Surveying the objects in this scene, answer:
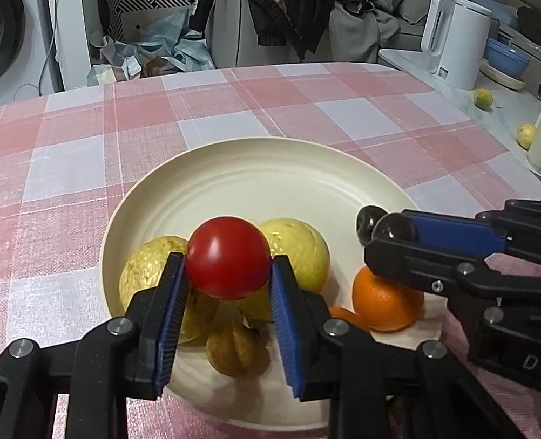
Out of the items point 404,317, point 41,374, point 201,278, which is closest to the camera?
point 41,374

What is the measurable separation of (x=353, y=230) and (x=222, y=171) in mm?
101

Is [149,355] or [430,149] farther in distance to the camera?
[430,149]

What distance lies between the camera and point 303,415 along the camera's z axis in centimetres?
12.6

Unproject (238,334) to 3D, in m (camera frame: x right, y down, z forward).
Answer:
(-0.013, 0.051, 0.140)

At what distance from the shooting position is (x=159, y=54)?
1228mm

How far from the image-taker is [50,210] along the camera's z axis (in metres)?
0.204

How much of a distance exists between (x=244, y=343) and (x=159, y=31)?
165.6cm

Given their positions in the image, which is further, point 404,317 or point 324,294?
point 324,294

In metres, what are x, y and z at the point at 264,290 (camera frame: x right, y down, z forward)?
(-0.002, 0.032, 0.145)

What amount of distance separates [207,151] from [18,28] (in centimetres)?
108.5

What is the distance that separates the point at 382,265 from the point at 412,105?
1.041 ft

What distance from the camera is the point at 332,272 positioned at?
0.649 feet

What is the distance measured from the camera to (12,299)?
0.152 meters

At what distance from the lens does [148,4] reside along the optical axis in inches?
51.00

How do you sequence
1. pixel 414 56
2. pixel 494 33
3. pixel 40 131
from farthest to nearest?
pixel 494 33, pixel 414 56, pixel 40 131

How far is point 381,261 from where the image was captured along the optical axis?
0.144 meters

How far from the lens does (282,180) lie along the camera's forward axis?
0.241 m

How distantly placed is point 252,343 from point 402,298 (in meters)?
0.077

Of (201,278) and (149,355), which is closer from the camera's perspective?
(149,355)

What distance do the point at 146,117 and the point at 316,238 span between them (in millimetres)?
230

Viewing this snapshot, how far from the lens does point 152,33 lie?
136.9 centimetres

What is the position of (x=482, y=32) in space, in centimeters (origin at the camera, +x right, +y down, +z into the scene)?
(54.7, -42.9, 60.1)
